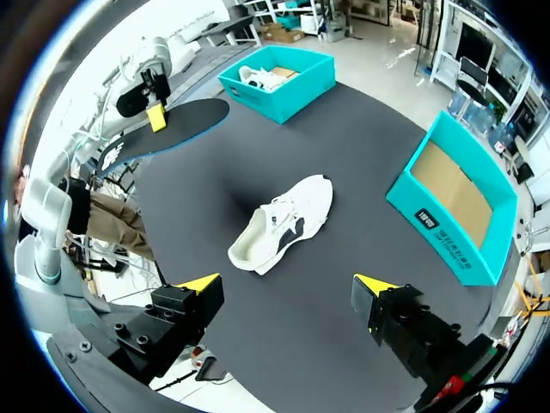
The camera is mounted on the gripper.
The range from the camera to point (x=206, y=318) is 0.075 m.
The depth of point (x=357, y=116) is 0.505 m.
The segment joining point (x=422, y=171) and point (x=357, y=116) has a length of 0.272 m.
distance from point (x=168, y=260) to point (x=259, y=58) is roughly 0.916 m
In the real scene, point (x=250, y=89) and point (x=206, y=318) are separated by 0.609 m, point to point.
